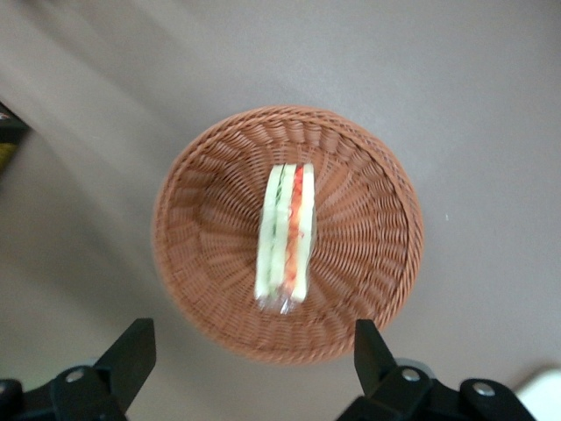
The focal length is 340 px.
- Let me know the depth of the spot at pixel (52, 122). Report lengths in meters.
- 0.403 meters
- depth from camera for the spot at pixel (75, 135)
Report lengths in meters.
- 0.406 meters
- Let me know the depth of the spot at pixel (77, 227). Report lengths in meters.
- 0.432 meters
